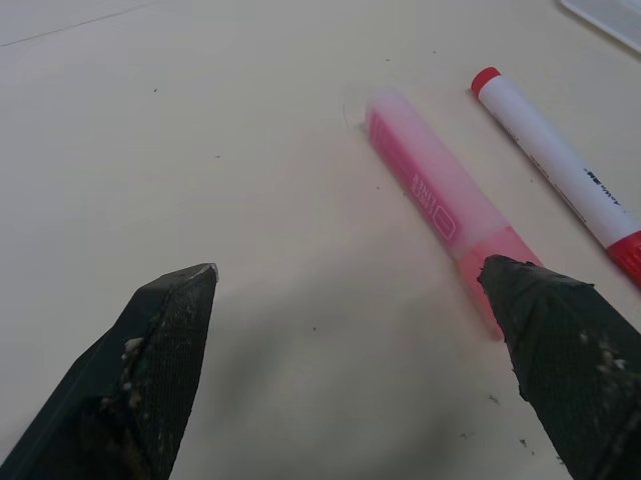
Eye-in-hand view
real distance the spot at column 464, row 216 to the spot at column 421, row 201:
0.021 m
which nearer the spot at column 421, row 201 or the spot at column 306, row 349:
the spot at column 306, row 349
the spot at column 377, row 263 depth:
0.144 m
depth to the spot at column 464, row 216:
0.134 m
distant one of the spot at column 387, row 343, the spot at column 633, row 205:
the spot at column 633, row 205
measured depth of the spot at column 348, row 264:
0.143 m
